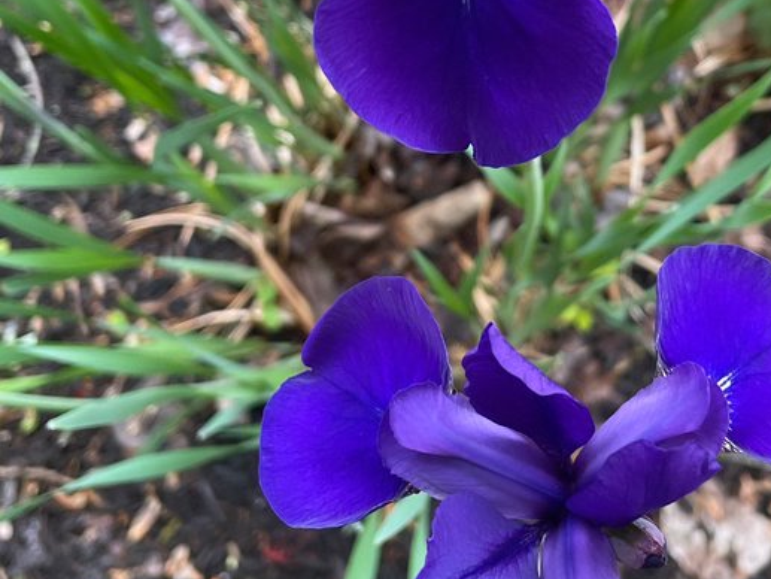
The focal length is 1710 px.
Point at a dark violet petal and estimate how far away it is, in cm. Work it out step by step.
Location: (466, 51)
Edges: (315, 33), (606, 69)
Span in the image = √((606 − 315)² + (69 − 33)²) = 293 px
Actual span ≈ 4.2 cm
Depth = focal length × actual span ÷ span in the image = 1710 × 4.2 ÷ 293 = 24.5 cm
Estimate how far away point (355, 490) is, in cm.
26.6
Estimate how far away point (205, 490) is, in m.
0.44
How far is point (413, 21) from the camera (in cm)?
25.0
